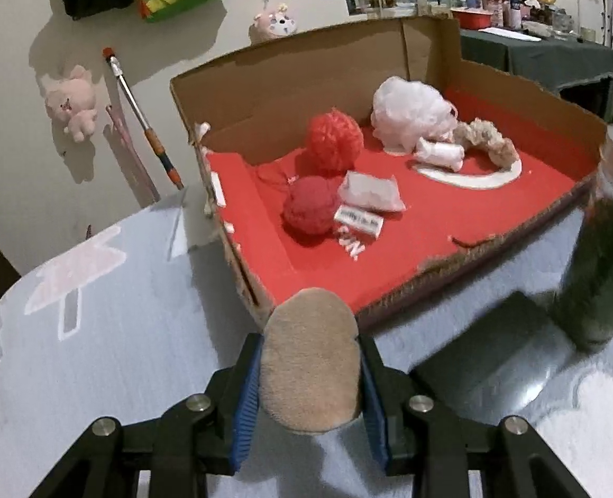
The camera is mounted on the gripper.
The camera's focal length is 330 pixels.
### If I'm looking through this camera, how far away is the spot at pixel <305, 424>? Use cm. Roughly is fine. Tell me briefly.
In this image, the depth of the spot at pixel <305, 424> is roughly 8cm.

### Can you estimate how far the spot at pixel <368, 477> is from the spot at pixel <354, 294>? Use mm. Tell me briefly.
As the crow flies, the spot at pixel <354, 294> to the spot at pixel <368, 477> is 117mm.

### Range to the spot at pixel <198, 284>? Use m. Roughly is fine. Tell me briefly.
The estimated depth of the spot at pixel <198, 284> from the camera is 0.25m.

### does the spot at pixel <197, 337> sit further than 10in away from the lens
no

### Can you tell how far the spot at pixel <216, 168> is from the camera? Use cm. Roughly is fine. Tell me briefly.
The spot at pixel <216, 168> is at a depth of 31cm.

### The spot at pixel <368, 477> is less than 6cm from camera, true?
no

